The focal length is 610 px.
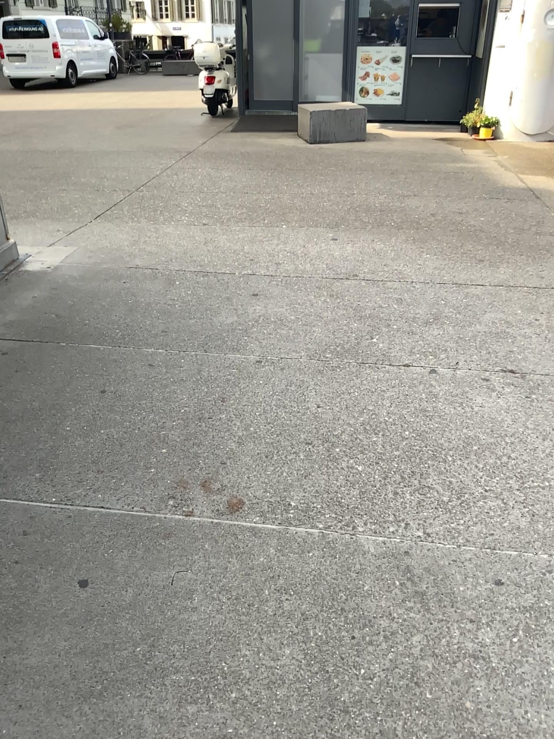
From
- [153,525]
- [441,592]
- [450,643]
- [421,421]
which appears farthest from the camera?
[421,421]

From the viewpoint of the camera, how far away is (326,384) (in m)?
2.80

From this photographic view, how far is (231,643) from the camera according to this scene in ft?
5.24

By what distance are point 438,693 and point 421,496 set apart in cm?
72

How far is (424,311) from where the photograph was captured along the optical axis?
3.53 m

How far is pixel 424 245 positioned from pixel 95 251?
245cm

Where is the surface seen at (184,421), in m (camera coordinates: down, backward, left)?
(0.25, -2.54, 0.38)

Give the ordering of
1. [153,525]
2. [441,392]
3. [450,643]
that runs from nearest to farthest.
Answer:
[450,643] < [153,525] < [441,392]

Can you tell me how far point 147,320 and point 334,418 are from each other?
1.41 m

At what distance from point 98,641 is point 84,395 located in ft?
4.33

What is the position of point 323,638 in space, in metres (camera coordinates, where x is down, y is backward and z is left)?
(0.72, -1.61, -0.12)

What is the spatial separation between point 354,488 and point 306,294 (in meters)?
1.83

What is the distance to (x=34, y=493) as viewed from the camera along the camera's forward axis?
2137 millimetres

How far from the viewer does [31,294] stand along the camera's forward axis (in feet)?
12.5

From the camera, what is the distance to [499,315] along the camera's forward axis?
11.4 feet

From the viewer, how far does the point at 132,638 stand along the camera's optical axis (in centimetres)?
161

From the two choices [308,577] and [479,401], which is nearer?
[308,577]

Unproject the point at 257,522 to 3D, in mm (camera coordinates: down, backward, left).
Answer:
(527, -2010, 62)

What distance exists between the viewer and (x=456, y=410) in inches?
102

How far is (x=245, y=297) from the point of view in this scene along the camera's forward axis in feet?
12.3

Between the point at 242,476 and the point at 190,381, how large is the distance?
2.44ft

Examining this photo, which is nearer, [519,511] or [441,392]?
[519,511]

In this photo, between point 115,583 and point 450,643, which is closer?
point 450,643
